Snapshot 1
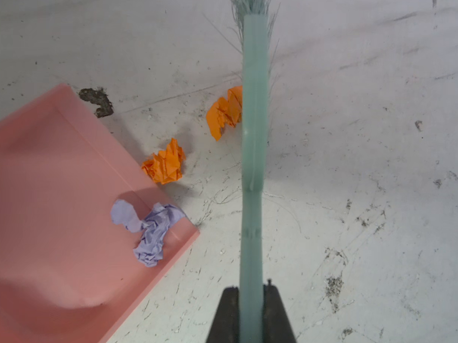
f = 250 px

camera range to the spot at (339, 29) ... 240 mm
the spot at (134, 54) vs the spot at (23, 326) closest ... the spot at (23, 326)
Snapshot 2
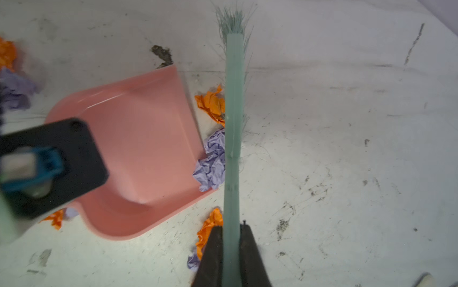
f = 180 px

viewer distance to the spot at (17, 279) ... 201 mm
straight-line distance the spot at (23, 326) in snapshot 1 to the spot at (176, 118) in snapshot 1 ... 171 mm
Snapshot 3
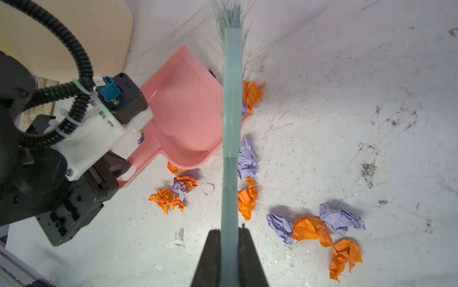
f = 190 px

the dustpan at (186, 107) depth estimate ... 304 mm
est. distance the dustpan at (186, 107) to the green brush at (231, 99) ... 225 mm
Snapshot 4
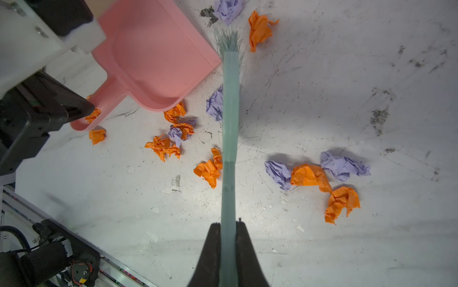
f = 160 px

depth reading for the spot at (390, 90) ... 175 mm
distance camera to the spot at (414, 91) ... 169 mm
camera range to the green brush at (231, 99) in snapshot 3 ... 94 mm
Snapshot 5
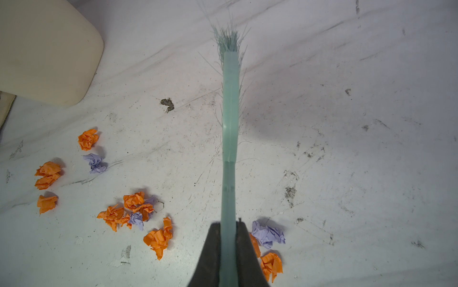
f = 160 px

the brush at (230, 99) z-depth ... 96 mm
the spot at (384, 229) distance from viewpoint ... 208 mm
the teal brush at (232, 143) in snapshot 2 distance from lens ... 93 mm
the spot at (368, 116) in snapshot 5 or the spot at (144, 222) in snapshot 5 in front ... the spot at (368, 116) in snapshot 5
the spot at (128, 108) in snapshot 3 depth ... 169 mm
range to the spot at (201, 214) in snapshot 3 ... 304 mm
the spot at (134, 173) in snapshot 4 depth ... 298 mm
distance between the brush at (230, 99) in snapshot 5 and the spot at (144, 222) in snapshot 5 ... 274 mm
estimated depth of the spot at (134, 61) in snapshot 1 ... 227 mm
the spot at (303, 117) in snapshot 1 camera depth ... 231 mm
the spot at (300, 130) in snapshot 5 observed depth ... 250 mm
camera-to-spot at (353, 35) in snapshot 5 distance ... 260 mm
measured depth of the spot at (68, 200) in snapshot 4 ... 366 mm
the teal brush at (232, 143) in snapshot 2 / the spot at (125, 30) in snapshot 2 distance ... 202 mm
